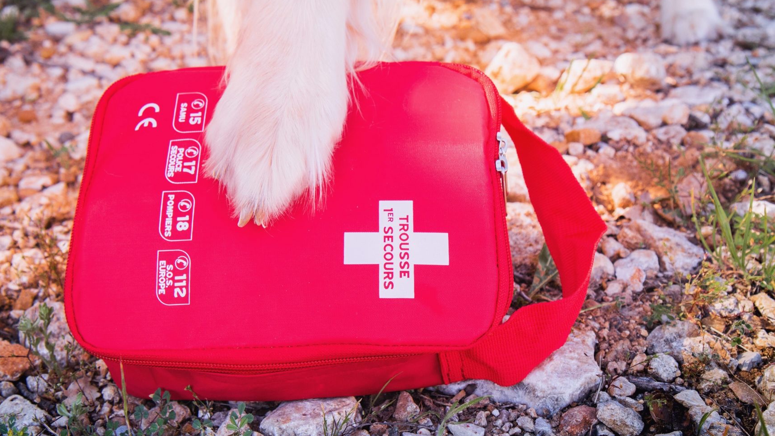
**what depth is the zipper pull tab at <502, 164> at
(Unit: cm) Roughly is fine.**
46 cm

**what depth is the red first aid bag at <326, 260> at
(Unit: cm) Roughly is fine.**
43 cm

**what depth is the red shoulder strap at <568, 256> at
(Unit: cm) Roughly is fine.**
47 cm

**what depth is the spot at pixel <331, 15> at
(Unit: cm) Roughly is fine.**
48 cm

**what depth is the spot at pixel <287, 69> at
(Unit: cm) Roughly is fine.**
46 cm

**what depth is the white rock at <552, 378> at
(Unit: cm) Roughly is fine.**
45 cm

